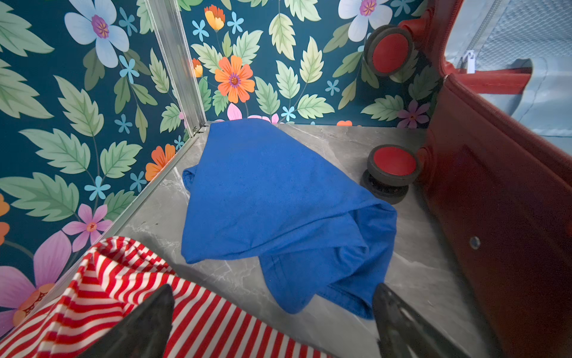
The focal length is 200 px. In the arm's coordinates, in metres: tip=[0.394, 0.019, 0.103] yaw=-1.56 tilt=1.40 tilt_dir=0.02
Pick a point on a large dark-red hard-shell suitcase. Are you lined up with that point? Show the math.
Large dark-red hard-shell suitcase: at (495, 201)
Spot straight below the gripper: (278, 355)
Offset right in the picture ≈ 0.152 m
Offset up in the picture ≈ 0.054 m
Picture right, in the arm's axes = (cos(yaw), sin(yaw)) = (cos(-1.56), sin(-1.56)) = (0.011, -1.000)
Picture up, in the arm's axes = (-sin(yaw), cos(yaw)) = (1.000, 0.011)
Move = offset right × picture right + offset up × picture up = 0.152 × (0.011, -1.000) + 0.054 × (1.000, 0.011) = (0.056, -0.151) m
Goal = tip + move = (0.394, 0.019) + (0.056, -0.151) = (0.450, -0.132) m
Distance to move = √(0.056² + (-0.151)²) = 0.161 m
Lined up (within 0.02 m)? 0.161 ≥ 0.02, so no
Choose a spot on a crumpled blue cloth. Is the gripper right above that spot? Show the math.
Crumpled blue cloth: at (278, 201)
Spot straight below the gripper: (278, 355)
Offset right in the picture ≈ 0.003 m
Offset up in the picture ≈ 0.128 m
Picture right, in the arm's axes = (cos(yaw), sin(yaw)) = (cos(-1.56), sin(-1.56)) = (0.011, -1.000)
Picture up, in the arm's axes = (-sin(yaw), cos(yaw)) = (1.000, 0.011)
Move = offset right × picture right + offset up × picture up = 0.003 × (0.011, -1.000) + 0.128 × (1.000, 0.011) = (0.128, -0.002) m
Goal = tip + move = (0.394, 0.019) + (0.128, -0.002) = (0.522, 0.017) m
Distance to move = √(0.128² + (-0.002)²) = 0.128 m
Lined up (within 0.02 m)? 0.128 ≥ 0.02, so no
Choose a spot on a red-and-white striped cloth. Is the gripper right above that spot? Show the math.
Red-and-white striped cloth: at (108, 279)
Spot straight below the gripper: (278, 355)
Offset right in the picture ≈ -0.137 m
Offset up in the picture ≈ 0.041 m
Picture right, in the arm's axes = (cos(yaw), sin(yaw)) = (cos(-1.56), sin(-1.56)) = (0.011, -1.000)
Picture up, in the arm's axes = (-sin(yaw), cos(yaw)) = (1.000, 0.011)
Move = offset right × picture right + offset up × picture up = -0.137 × (0.011, -1.000) + 0.041 × (1.000, 0.011) = (0.039, 0.137) m
Goal = tip + move = (0.394, 0.019) + (0.039, 0.137) = (0.433, 0.156) m
Distance to move = √(0.039² + 0.137²) = 0.142 m
Lined up (within 0.02 m)? 0.142 ≥ 0.02, so no
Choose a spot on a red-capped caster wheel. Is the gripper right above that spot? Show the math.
Red-capped caster wheel: at (393, 161)
Spot straight below the gripper: (278, 355)
Offset right in the picture ≈ 0.140 m
Offset up in the picture ≈ 0.153 m
Picture right, in the arm's axes = (cos(yaw), sin(yaw)) = (cos(-1.56), sin(-1.56)) = (0.011, -1.000)
Picture up, in the arm's axes = (-sin(yaw), cos(yaw)) = (1.000, 0.011)
Move = offset right × picture right + offset up × picture up = 0.140 × (0.011, -1.000) + 0.153 × (1.000, 0.011) = (0.155, -0.138) m
Goal = tip + move = (0.394, 0.019) + (0.155, -0.138) = (0.549, -0.119) m
Distance to move = √(0.155² + (-0.138)²) = 0.208 m
Lined up (within 0.02 m)? 0.208 ≥ 0.02, so no
